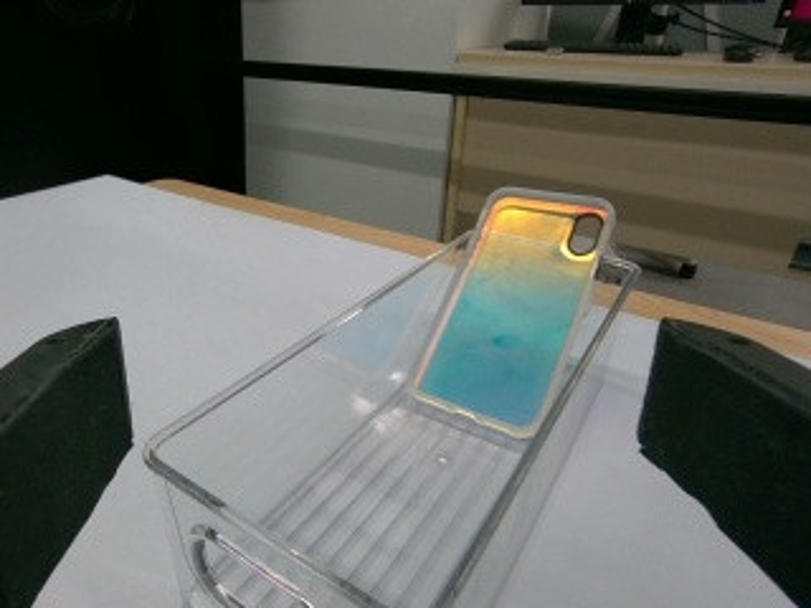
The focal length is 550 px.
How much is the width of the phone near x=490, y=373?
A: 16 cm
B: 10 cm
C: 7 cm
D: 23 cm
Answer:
C
